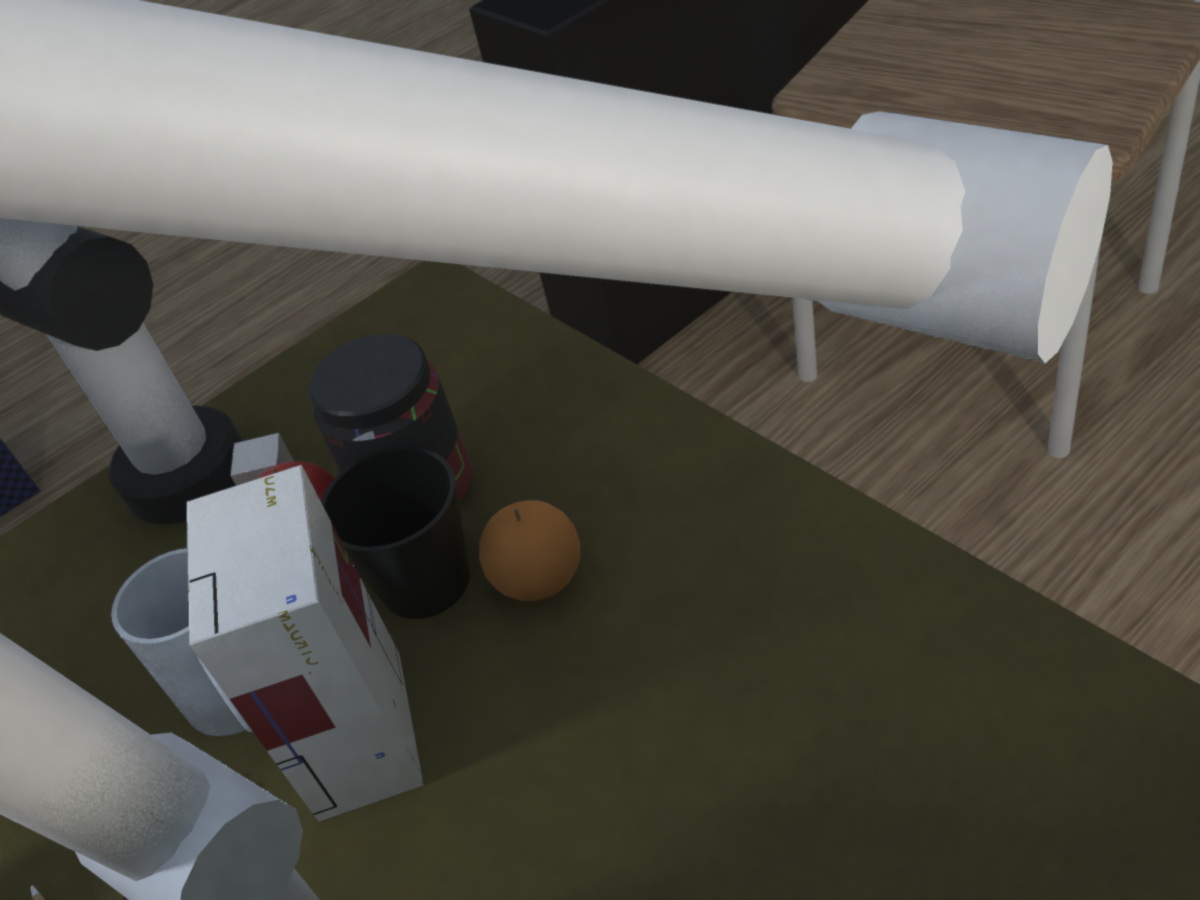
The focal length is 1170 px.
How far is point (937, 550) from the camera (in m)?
0.694
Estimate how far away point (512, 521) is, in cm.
69.4
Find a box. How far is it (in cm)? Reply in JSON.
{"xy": [299, 643], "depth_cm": 54.2}
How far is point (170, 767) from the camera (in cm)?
40.2
